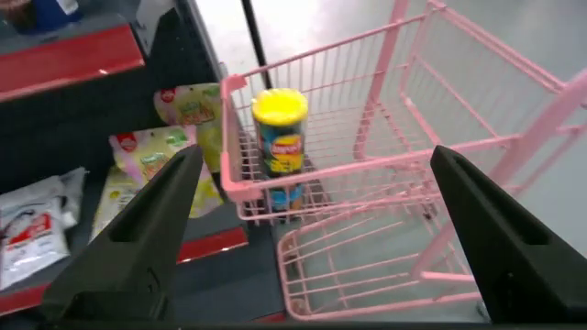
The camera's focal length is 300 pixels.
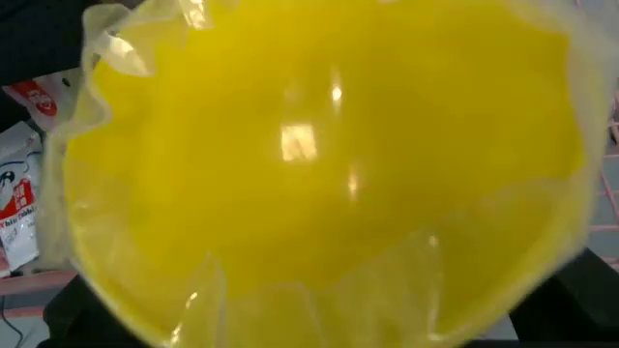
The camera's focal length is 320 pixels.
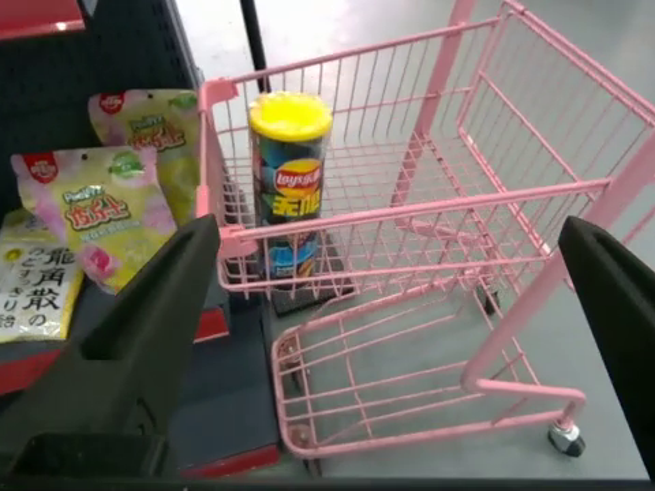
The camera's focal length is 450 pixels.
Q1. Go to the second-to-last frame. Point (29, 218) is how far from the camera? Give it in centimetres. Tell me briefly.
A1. Roughly 52.4 centimetres from the viewpoint.

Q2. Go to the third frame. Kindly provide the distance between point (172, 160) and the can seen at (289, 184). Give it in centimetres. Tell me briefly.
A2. That's roughly 35.2 centimetres.

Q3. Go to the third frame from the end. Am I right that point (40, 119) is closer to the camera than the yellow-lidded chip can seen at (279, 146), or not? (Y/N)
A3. N.

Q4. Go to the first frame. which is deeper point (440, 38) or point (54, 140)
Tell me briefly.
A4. Farther: point (440, 38)

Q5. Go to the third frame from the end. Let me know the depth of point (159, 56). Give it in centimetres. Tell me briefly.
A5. Roughly 65.0 centimetres from the viewpoint.

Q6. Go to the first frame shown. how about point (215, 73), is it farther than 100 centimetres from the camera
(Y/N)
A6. N.

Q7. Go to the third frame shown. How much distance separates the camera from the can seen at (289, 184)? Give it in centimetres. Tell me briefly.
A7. Around 40.4 centimetres.

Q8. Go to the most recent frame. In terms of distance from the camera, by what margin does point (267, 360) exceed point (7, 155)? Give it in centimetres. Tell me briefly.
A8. 27.8 centimetres more distance.

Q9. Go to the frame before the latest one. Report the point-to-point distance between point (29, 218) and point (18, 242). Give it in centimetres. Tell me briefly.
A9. Straight line: 5.1 centimetres.

